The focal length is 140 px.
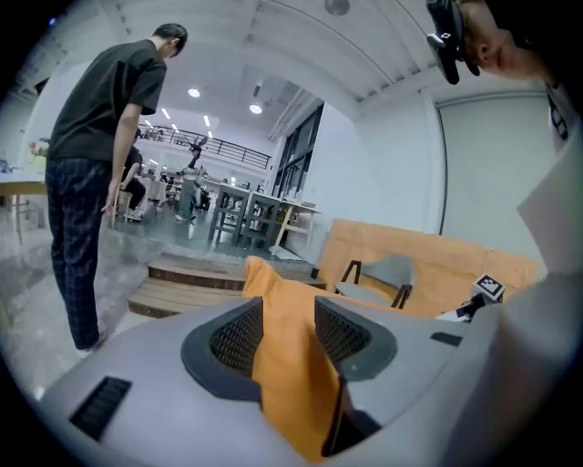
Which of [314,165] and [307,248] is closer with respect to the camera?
[307,248]

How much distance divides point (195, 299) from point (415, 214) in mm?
1892

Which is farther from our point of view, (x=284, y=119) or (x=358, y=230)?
(x=284, y=119)

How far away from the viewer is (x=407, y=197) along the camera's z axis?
1.04 metres

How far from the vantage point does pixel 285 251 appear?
2.23 metres

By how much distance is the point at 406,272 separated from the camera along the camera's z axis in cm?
80.7

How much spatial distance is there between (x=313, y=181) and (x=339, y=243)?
1.53 meters

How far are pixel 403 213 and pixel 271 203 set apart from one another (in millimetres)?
1541

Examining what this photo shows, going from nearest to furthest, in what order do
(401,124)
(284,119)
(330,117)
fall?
1. (401,124)
2. (330,117)
3. (284,119)

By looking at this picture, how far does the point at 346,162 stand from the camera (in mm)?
1865

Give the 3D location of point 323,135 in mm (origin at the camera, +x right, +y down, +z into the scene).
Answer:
(718, -2030, 2526)

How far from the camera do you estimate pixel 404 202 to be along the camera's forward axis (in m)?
1.07

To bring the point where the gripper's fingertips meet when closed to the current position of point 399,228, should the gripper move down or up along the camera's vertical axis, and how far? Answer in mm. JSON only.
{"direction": "up", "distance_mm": 79}

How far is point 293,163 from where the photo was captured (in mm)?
4422

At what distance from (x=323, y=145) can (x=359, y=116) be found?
0.94 m

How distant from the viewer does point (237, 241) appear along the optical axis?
5.929 ft

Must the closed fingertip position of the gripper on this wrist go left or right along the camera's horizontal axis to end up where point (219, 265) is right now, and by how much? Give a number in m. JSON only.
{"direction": "left", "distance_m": 0.699}

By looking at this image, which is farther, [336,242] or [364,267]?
[336,242]

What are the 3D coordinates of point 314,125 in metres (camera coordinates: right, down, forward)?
(0.774, -3.300, 3.634)

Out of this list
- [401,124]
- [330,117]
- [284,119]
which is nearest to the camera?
[401,124]

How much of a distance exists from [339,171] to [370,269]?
155.6cm

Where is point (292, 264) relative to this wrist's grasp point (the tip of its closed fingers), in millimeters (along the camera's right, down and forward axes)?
(30, 356, 1584)

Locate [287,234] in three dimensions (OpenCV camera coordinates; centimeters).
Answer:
(-5.0, 7.0, 275.4)

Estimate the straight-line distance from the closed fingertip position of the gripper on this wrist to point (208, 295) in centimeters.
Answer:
112.5

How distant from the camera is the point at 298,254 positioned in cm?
223.3

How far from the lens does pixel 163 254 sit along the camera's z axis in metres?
1.02

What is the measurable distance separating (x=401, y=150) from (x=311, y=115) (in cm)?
441.6
